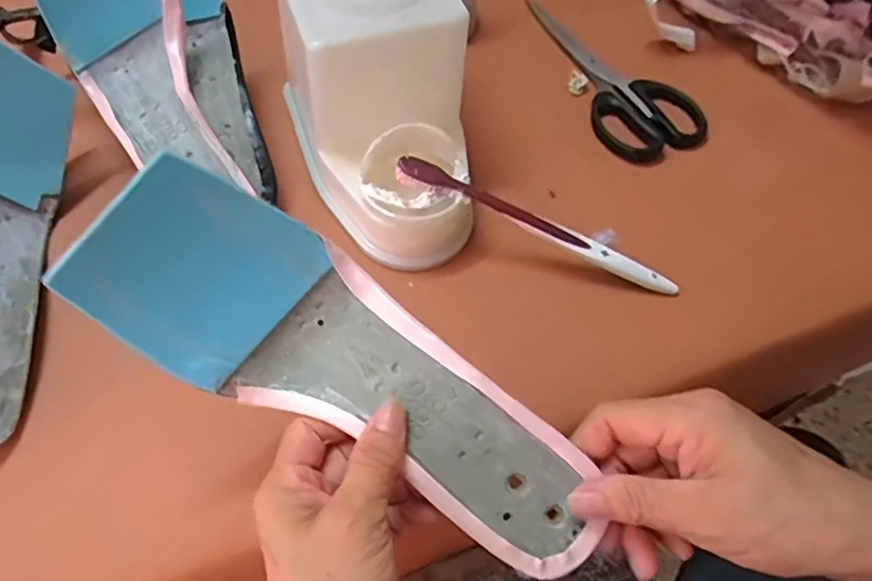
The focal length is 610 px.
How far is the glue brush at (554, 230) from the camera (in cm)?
37.8
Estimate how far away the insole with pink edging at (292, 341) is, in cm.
26.9
